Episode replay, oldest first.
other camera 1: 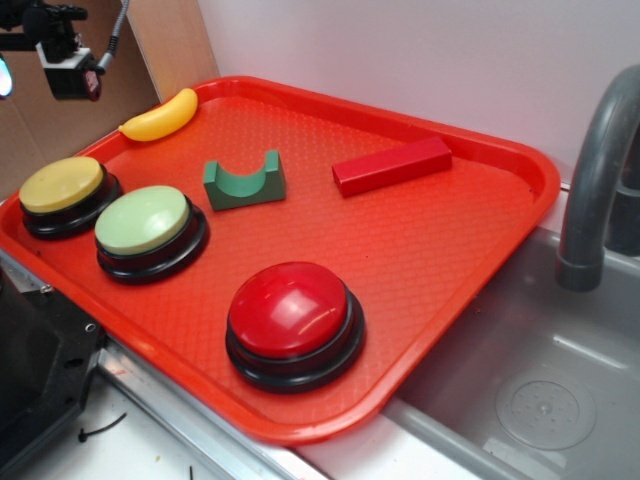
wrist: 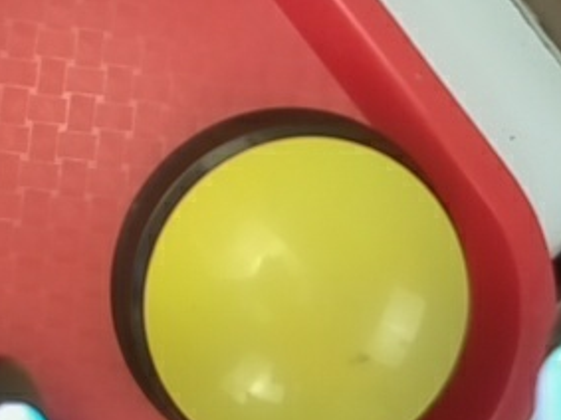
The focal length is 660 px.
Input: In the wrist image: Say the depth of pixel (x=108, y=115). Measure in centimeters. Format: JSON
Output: {"answer_cm": 16.6}
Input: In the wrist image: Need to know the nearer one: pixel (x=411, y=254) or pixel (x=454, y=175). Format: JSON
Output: {"answer": "pixel (x=411, y=254)"}
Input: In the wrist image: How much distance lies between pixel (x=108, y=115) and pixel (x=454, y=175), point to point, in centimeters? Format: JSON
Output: {"answer_cm": 9.0}
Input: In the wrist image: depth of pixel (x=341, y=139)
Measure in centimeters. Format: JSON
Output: {"answer_cm": 14.4}
